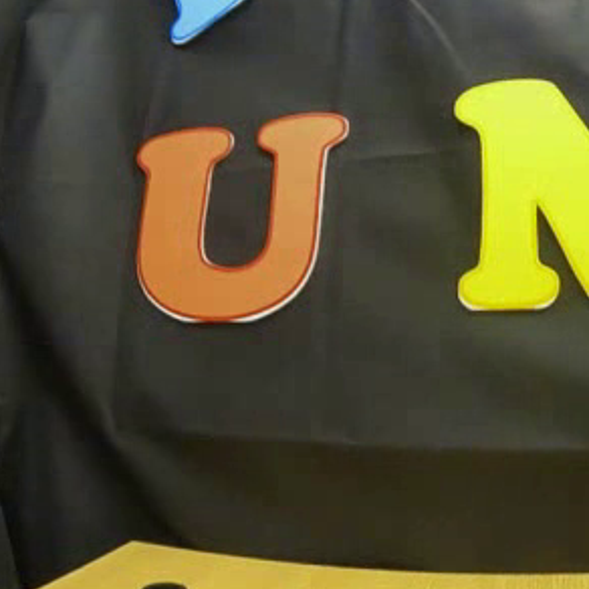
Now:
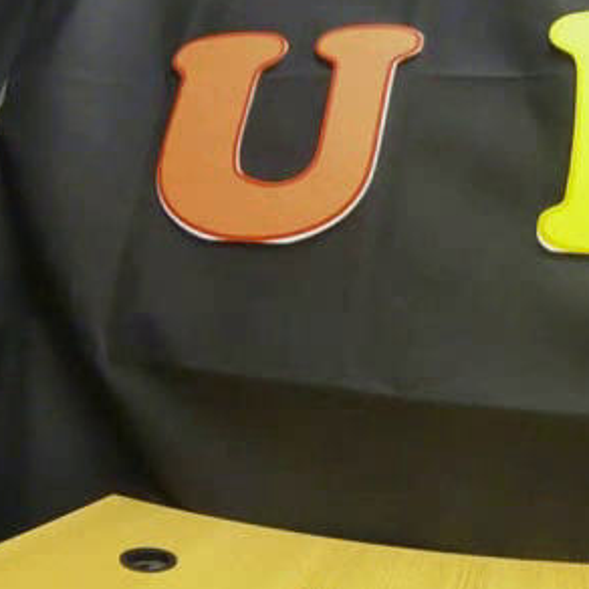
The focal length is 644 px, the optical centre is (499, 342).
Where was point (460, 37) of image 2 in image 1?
[380, 117]
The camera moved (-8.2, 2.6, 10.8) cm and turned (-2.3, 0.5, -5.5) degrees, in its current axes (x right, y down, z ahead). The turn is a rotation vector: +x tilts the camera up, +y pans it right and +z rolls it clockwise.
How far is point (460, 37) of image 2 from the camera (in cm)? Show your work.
In image 1: (380, 117)
Lens distortion: too large to triangulate
Estimated depth ≈ 65.3 cm
